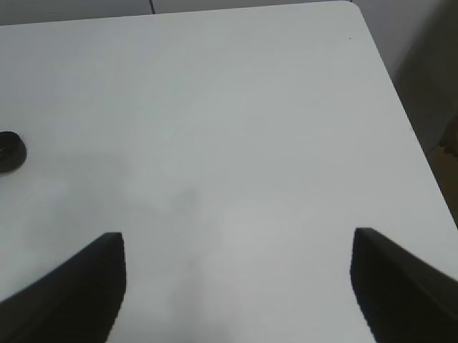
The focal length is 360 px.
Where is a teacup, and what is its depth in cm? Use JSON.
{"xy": [11, 151], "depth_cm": 41.0}
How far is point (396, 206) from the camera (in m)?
0.394
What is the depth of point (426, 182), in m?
0.413
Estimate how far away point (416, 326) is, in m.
0.082
